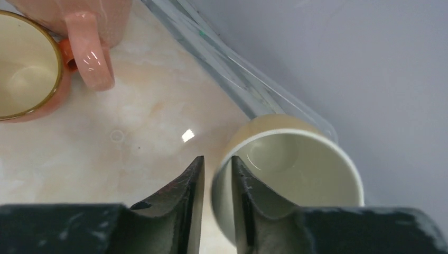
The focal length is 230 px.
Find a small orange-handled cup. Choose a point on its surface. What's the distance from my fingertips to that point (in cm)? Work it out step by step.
Where the fingertips would meet: pixel (218, 160), depth ≈ 14.9 cm
Small orange-handled cup: pixel (38, 66), depth ≈ 17.4 cm
Ahead = object depth − fingertip depth = 17.4 − 14.9 = 2.5 cm
Right of the fingertips ≈ -13.9 cm
Down from the fingertips ≈ -6.8 cm
Distance = √(ahead² + right² + down²) = √(2.5² + (-13.9)² + (-6.8)²) = 15.7 cm
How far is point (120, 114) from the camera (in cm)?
19.9
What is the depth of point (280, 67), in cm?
23.6
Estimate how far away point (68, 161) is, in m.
0.183
